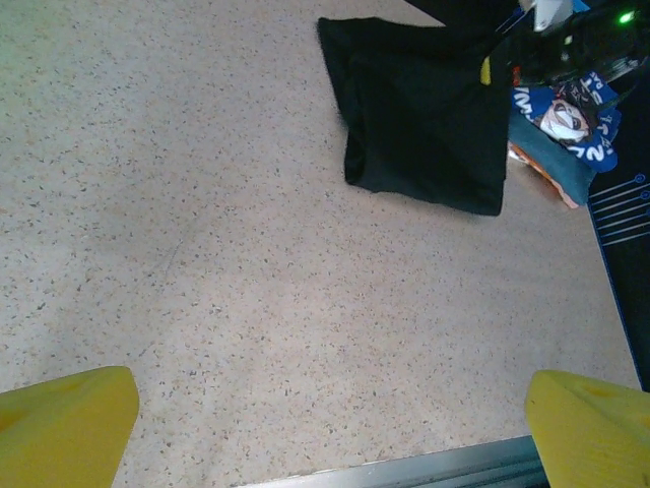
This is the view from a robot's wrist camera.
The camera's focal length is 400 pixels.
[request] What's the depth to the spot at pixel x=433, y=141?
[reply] Around 53 cm.
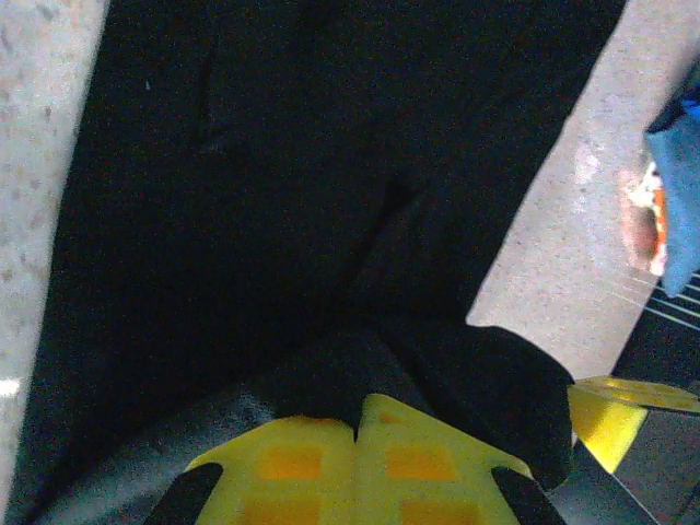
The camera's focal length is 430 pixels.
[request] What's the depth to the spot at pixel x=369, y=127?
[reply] Around 19 cm.
